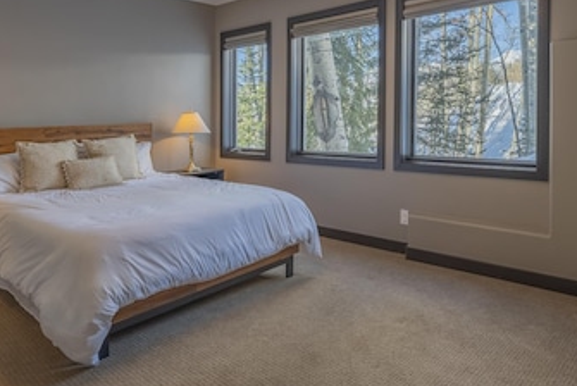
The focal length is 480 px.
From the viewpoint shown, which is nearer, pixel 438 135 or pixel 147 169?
pixel 438 135

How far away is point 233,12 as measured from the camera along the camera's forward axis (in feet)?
17.6

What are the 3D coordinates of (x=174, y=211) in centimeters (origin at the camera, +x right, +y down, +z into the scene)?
(-69, 9, 300)

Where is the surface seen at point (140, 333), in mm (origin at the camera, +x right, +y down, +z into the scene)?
(-808, 755, 2804)

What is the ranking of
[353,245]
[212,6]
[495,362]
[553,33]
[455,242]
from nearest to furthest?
[495,362]
[553,33]
[455,242]
[353,245]
[212,6]

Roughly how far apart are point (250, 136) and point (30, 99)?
7.33ft

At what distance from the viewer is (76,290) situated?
7.67 feet

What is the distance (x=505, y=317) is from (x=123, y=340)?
217cm

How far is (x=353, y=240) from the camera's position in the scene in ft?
14.8

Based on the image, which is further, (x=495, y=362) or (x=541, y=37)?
(x=541, y=37)

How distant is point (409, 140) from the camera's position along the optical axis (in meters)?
4.07

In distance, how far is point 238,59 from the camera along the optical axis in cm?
556

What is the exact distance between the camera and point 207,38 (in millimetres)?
5541

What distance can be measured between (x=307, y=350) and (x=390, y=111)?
2295 millimetres

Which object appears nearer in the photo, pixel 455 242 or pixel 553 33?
pixel 553 33

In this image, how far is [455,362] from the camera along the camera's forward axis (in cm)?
239

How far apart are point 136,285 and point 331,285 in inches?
57.4

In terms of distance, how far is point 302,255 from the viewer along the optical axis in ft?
13.7

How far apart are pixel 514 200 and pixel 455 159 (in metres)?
0.58

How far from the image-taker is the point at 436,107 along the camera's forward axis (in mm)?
3864

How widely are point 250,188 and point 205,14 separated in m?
2.80

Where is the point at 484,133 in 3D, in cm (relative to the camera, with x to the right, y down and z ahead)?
(153, -47, 359)

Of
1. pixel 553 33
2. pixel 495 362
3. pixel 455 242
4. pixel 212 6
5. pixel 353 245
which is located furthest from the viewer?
pixel 212 6
